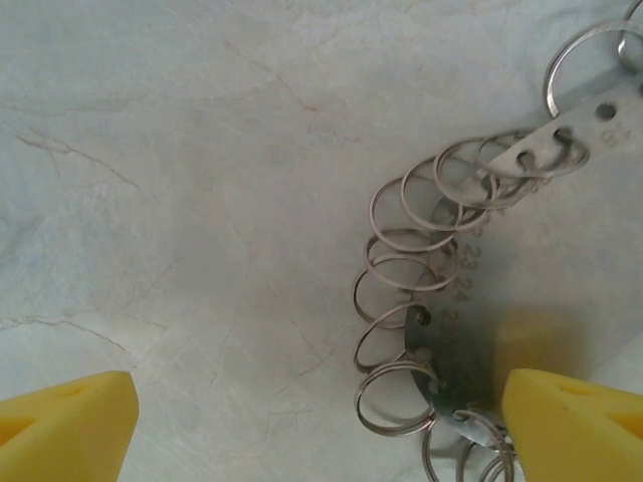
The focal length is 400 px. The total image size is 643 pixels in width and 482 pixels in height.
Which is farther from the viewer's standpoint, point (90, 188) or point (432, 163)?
point (90, 188)

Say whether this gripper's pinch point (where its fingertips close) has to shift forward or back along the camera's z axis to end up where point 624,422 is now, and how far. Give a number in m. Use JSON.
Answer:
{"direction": "back", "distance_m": 0.022}

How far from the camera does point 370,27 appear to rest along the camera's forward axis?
4.16 inches

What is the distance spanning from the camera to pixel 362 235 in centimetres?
10.9

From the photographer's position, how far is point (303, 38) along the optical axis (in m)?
0.111

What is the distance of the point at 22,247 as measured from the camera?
0.139m

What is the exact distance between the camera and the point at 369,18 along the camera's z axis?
0.106 metres

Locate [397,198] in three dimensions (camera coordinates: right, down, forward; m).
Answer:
(0.022, -0.012, 0.106)

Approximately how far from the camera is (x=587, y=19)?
93mm

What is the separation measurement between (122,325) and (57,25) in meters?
0.103

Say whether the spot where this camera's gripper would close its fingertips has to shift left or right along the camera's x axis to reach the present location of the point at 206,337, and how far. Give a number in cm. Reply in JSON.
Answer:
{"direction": "left", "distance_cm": 3.5}

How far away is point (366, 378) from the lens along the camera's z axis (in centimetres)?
11.0

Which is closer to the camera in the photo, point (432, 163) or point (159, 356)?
point (432, 163)

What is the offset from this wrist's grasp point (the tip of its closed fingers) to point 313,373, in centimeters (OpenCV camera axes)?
(-0.1, 0.3, 2.1)

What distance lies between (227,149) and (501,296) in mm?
87

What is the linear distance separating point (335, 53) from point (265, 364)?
9.1 cm

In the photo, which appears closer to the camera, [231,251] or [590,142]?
[590,142]

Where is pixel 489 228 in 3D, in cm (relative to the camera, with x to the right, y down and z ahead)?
(4.4, -0.4, 10.0)

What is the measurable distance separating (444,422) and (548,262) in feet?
0.163

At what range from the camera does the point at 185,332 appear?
12.4cm

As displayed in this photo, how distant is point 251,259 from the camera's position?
117 mm

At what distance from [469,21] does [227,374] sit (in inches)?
4.69

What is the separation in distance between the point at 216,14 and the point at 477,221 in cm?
9.6

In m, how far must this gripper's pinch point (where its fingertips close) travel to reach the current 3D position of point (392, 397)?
0.027

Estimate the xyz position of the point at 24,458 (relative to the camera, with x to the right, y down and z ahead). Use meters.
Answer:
(-0.045, 0.034, 0.061)
